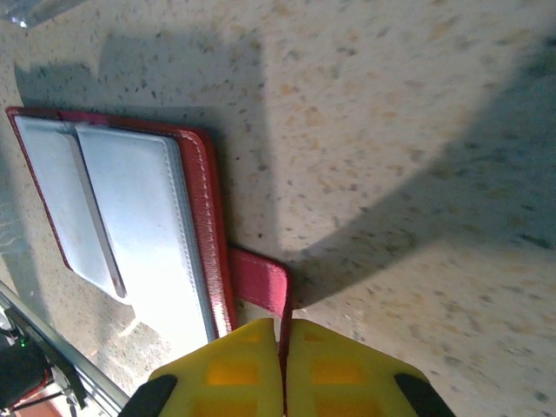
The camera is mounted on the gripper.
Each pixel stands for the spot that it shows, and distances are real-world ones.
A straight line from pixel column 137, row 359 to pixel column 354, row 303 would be 7.8 inches long.
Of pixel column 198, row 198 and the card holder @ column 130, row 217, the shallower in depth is pixel column 198, row 198.
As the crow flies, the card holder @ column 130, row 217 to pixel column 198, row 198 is 1.6 inches.
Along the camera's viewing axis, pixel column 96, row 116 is 5.3 inches out.
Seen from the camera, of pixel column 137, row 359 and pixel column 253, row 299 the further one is pixel column 137, row 359.
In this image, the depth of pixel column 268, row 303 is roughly 4.5 inches.
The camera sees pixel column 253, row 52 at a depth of 3.3 inches.
